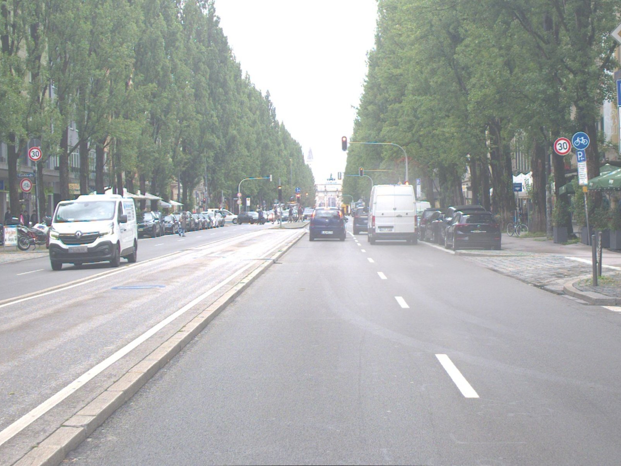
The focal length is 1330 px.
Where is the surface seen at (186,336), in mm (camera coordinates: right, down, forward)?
(-1376, 1140, 14771)

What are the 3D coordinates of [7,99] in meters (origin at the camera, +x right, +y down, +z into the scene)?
(-12.71, -5.55, 55.74)

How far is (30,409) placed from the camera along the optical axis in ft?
31.0

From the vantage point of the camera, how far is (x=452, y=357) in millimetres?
13549

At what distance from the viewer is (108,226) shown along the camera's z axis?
120 ft

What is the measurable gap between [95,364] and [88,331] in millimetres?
3242

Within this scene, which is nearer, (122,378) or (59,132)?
(122,378)

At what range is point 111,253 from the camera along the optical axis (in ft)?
120

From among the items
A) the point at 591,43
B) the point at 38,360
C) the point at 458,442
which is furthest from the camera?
the point at 591,43

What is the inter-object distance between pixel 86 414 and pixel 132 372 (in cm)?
229

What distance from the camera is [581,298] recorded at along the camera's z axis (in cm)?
2178

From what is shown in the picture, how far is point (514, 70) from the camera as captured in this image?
51242mm

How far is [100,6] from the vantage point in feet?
253

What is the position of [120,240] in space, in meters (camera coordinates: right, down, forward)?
(-5.25, 0.20, 36.67)

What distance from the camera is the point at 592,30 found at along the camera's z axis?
47.4m

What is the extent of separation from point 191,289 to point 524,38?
3566 centimetres

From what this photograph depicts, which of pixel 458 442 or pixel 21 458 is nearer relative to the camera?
pixel 21 458

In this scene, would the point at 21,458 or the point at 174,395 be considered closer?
the point at 21,458

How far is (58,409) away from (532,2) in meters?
41.1

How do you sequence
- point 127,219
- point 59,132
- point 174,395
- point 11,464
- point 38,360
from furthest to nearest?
point 59,132
point 127,219
point 38,360
point 174,395
point 11,464

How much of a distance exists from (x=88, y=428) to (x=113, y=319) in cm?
819

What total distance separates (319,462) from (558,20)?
4999 centimetres

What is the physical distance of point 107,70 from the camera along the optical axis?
7696 cm
